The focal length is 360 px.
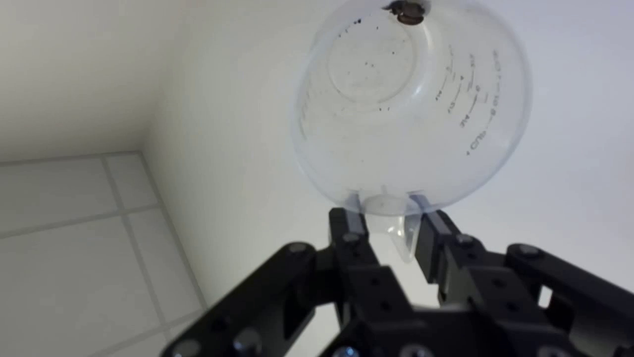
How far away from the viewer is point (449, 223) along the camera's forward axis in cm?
14.0

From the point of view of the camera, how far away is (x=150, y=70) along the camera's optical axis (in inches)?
36.81

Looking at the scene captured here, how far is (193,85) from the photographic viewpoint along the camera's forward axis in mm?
887

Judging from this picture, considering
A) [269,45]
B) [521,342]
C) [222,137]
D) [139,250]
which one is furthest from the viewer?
[139,250]

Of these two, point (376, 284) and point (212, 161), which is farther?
point (212, 161)

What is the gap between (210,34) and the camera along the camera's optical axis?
0.788 meters

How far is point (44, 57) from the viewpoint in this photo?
786 millimetres

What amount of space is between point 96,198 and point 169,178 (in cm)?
21.9

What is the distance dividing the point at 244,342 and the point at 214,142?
0.821 meters

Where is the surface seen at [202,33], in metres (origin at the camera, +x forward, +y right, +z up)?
(0.811, -0.256, 0.325)

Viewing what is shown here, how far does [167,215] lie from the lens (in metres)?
1.166

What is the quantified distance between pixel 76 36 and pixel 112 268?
60.5cm

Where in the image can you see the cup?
(396,144)

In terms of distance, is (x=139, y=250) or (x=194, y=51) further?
(x=139, y=250)

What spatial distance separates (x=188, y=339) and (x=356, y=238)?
0.063 meters

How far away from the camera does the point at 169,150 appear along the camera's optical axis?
42.09 inches

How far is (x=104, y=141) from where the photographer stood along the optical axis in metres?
1.104

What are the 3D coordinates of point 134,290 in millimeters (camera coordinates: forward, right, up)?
(1014, -508, -310)
